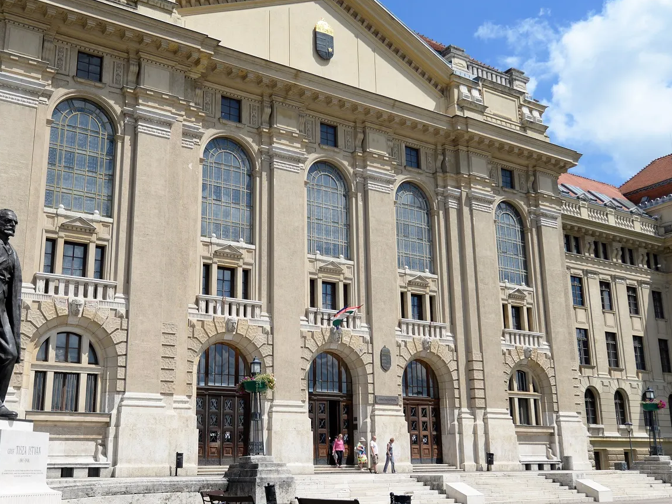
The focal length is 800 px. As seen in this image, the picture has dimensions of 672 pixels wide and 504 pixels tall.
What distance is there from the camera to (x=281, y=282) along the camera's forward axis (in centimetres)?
3076

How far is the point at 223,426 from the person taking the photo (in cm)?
2901

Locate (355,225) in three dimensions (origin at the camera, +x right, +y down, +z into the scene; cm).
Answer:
(82, -114, 3420)

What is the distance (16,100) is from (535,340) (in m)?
25.2

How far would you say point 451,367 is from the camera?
3504 cm

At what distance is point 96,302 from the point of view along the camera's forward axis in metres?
26.1

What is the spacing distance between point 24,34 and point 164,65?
5056 millimetres

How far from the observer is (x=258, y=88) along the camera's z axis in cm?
3253

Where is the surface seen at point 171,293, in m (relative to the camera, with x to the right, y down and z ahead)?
(-5.72, 1.45, 27.62)

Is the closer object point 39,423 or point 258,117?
point 39,423

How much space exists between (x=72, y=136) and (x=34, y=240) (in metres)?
4.16

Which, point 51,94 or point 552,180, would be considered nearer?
point 51,94

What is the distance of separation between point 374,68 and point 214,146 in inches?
387

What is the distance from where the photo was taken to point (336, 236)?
33815 millimetres

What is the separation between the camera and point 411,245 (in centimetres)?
3611

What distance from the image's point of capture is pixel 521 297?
38.7 m

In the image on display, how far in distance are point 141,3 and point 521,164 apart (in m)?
20.8

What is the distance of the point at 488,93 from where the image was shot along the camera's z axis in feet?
134

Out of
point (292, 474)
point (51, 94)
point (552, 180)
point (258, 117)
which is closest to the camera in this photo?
point (292, 474)

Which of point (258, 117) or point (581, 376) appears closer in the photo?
point (258, 117)

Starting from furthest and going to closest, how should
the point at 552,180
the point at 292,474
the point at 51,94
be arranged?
the point at 552,180 → the point at 51,94 → the point at 292,474

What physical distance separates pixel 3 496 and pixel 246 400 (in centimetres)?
2058

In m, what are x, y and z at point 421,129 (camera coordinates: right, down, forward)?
(3.99, -5.70, 37.20)
